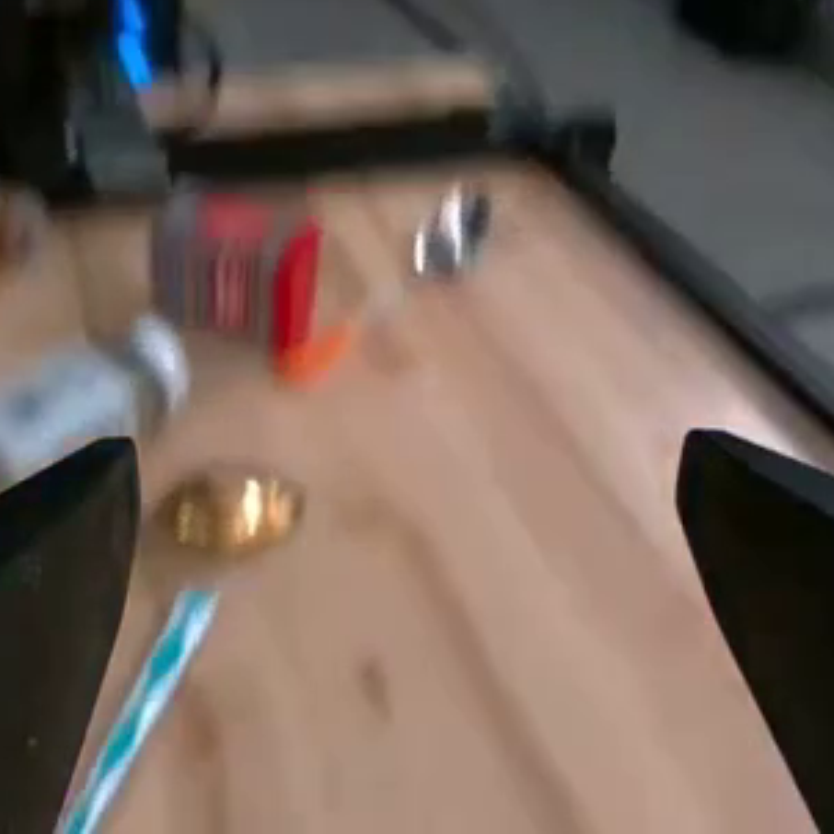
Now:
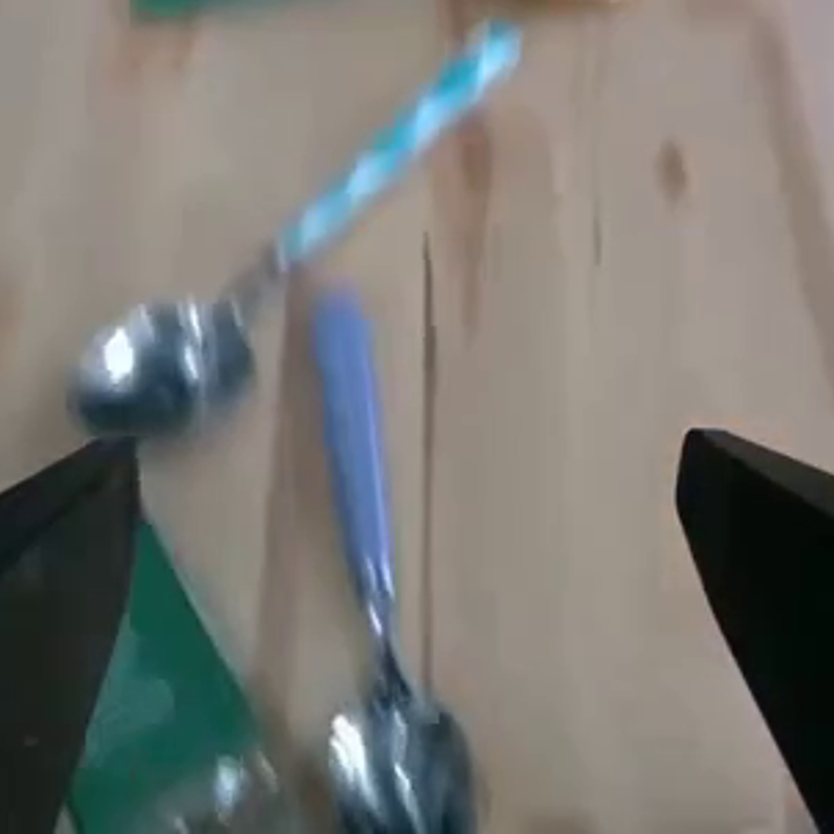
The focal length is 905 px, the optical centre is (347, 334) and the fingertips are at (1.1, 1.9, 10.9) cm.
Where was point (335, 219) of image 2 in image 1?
out of view
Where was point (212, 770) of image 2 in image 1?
out of view
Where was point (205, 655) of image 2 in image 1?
out of view
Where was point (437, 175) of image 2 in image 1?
[166, 758]
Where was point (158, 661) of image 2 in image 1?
out of view
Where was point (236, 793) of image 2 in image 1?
out of view
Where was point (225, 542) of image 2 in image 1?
out of view
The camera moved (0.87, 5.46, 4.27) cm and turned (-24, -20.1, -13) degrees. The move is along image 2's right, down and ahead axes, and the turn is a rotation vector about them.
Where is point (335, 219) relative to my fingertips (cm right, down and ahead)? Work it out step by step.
Same point in image 1: out of view, so can't triangulate
Depth: about 29.3 cm
Right of the camera = (x - centre x) * depth / focal length = (335 - 347) * 29.3 / 905 = -0.4 cm
Down from the camera = (y - centre y) * depth / focal length = (219 - 334) * 29.3 / 905 = -3.7 cm
From the fingertips = (right, down, depth) - fingertips = (-0.4, -3.7, 29.3) - (1.1, 1.9, 10.9) = (-1.5, -5.6, 18.4) cm
Between the fingers? no
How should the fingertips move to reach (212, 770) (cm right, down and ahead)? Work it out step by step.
Same point in image 1: out of view, so can't triangulate
Depth: about 18.8 cm
Right of the camera = (x - centre x) * depth / focal length = (212 - 347) * 18.8 / 905 = -2.8 cm
Down from the camera = (y - centre y) * depth / focal length = (770 - 334) * 18.8 / 905 = 9.1 cm
From the fingertips = (right, down, depth) - fingertips = (-2.8, 9.1, 18.8) - (1.1, 1.9, 10.9) = (-3.9, 7.2, 7.9) cm
Between the fingers? no
